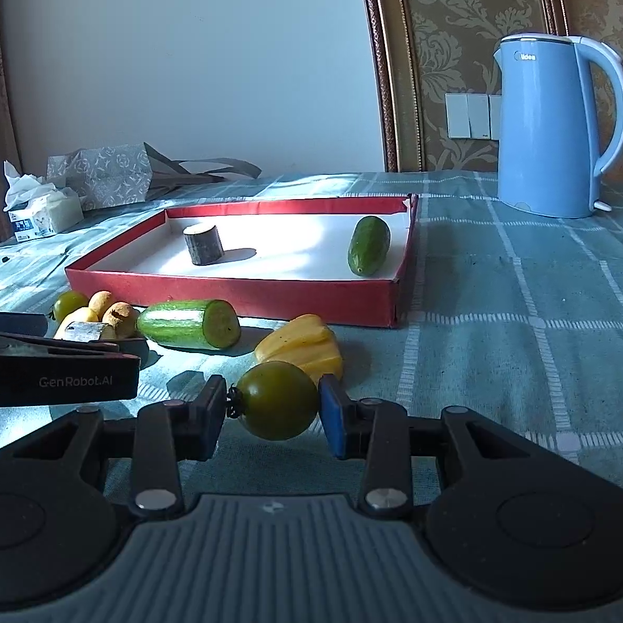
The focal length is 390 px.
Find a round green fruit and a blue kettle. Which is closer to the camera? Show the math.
Round green fruit: at (279, 398), depth ~ 12.7 cm
Blue kettle: at (551, 162), depth ~ 36.6 cm
Compare the depths: 12.7 < 36.6
Answer: round green fruit
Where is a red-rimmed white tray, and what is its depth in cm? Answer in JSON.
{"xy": [282, 266], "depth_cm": 35.8}
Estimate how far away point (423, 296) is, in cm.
27.4
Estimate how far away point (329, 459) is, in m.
0.162
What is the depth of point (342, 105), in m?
0.762
